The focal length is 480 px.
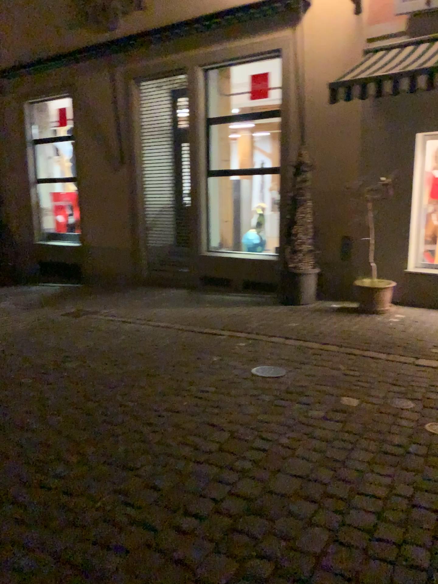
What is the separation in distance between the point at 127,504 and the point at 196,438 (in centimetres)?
74

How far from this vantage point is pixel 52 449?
2775mm

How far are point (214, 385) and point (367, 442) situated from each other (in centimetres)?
132

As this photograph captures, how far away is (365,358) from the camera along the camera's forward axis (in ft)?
14.7

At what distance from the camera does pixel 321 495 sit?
2.32 metres

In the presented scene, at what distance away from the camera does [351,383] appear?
388 cm

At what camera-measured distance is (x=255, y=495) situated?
2.32m

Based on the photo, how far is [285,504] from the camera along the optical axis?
2246mm

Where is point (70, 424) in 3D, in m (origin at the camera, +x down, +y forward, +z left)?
(0.90, 3.11, 0.95)

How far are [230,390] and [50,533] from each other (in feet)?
6.17

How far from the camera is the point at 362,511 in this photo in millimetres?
2205

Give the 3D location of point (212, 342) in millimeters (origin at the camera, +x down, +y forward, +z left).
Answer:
(578, 4914, 60)

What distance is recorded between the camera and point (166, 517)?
2.14 m

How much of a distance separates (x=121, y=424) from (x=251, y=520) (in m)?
1.26

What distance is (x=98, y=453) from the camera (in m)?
2.71

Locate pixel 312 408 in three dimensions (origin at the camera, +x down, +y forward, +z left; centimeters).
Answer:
(86, 337, -66)
